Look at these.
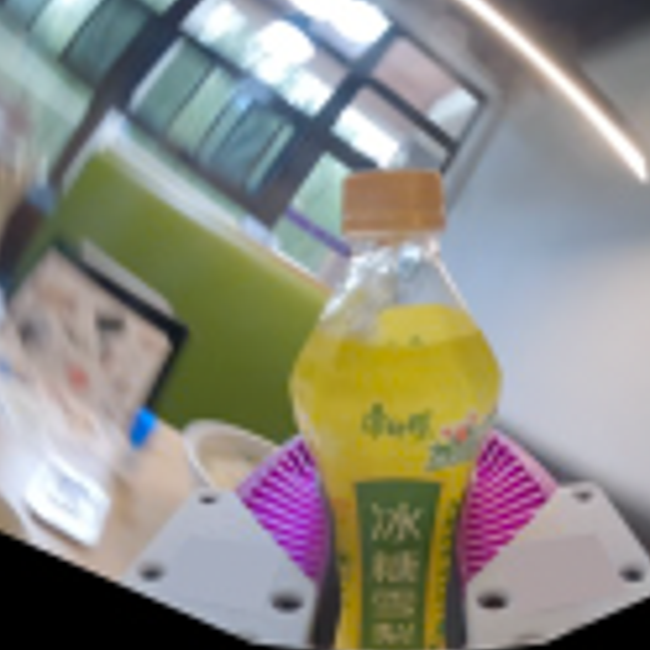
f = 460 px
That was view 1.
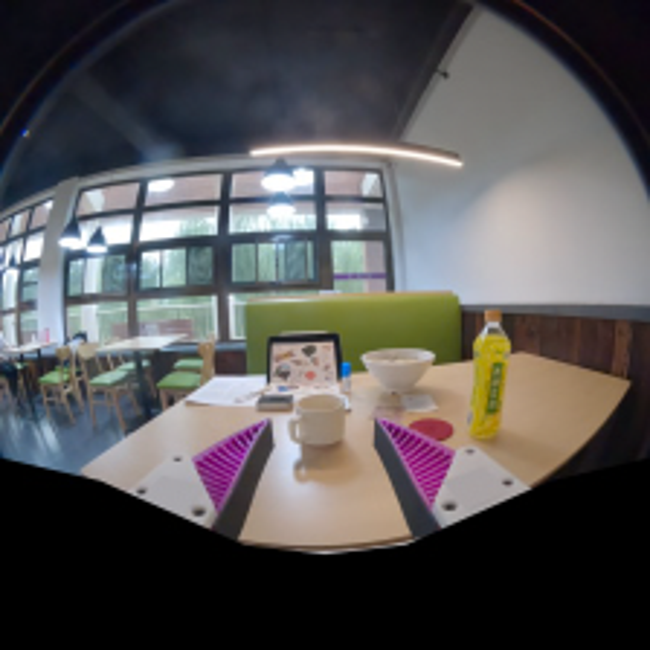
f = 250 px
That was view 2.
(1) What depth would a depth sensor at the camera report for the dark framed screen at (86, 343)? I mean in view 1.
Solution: approximately 23.8 inches
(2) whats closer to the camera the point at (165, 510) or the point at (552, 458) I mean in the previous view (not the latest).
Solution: the point at (165, 510)
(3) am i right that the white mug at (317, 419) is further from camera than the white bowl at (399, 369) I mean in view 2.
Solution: no
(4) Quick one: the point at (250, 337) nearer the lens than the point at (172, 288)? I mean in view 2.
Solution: yes
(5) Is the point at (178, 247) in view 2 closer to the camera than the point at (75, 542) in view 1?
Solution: no
